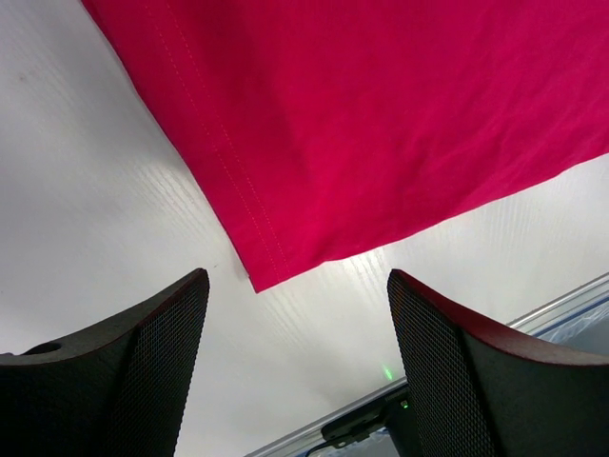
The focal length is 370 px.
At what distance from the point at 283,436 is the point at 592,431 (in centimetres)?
41.7

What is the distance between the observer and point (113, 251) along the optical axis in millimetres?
181

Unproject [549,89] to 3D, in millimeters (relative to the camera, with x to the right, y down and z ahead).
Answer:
(131, -76, 199)

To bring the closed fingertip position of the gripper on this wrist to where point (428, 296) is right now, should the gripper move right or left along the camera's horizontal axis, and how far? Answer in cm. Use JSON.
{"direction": "right", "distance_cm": 4.0}

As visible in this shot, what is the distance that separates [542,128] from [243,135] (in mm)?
173

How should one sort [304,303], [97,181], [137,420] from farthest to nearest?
[304,303] → [97,181] → [137,420]

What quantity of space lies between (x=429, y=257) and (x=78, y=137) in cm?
22.9

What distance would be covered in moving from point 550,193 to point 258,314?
22.8cm

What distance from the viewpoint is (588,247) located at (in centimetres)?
35.2

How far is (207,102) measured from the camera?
0.146m

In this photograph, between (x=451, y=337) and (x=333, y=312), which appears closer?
(x=451, y=337)

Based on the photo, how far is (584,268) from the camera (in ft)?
1.249

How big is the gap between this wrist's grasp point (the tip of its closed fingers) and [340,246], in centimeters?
7.8

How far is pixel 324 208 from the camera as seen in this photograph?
0.661 ft

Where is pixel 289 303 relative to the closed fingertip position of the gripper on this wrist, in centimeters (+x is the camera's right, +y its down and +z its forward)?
(-0.7, 3.1, 10.5)

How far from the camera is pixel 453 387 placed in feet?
0.278

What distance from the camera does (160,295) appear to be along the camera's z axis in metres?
0.111

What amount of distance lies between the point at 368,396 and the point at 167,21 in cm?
40.5

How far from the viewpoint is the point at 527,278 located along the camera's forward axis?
351 mm

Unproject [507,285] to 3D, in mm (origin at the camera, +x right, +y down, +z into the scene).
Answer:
(189, 51, 346)

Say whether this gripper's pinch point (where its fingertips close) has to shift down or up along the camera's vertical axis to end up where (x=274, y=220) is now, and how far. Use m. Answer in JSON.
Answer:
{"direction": "up", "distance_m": 0.024}

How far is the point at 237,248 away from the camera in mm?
200

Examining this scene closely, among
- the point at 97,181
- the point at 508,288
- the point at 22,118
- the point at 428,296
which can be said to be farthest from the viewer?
the point at 508,288

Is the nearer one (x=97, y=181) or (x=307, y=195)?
(x=97, y=181)

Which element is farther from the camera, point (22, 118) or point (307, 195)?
point (307, 195)

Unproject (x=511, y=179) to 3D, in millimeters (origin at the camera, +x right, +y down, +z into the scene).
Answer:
(125, -31, 225)
